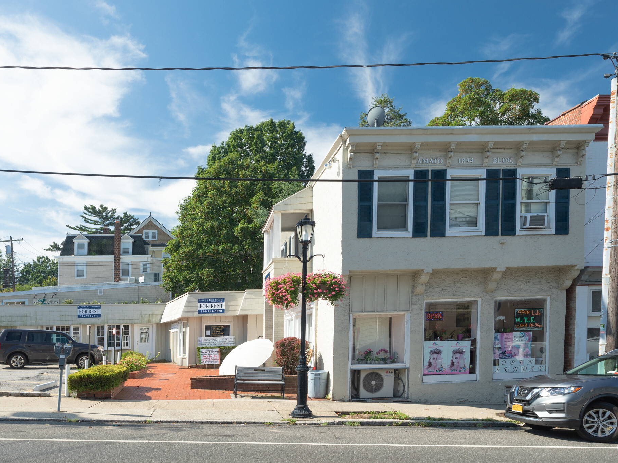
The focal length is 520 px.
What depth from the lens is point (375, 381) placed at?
47.1 feet

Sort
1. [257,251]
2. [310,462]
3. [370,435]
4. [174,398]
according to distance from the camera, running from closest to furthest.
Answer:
[310,462]
[370,435]
[174,398]
[257,251]

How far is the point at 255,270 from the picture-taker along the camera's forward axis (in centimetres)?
3398

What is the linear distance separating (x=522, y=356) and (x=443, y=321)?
2.50 meters

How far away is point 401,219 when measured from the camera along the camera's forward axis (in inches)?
562

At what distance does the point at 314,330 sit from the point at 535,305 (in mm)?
6470

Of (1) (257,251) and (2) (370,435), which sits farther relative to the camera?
(1) (257,251)

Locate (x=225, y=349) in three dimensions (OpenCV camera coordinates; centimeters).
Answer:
(-391, 555, 2430)

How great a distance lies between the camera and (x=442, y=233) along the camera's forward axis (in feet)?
46.4

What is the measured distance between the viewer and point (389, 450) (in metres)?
8.35

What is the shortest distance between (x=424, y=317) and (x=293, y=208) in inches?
256

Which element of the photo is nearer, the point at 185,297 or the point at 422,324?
the point at 422,324

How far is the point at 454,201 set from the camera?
566 inches

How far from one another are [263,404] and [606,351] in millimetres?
7977

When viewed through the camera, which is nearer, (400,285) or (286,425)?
(286,425)

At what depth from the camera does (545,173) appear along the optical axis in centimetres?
1456

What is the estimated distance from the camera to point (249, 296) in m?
24.6

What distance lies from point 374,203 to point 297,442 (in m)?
7.08

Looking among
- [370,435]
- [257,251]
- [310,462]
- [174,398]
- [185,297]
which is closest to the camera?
[310,462]

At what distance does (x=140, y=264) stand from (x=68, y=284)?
702 cm

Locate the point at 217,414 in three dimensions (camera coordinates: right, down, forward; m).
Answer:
(-2.03, 4.07, 11.55)

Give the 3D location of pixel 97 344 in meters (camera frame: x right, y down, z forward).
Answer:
(-12.49, 6.68, 30.47)

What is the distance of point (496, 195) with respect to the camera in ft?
47.2
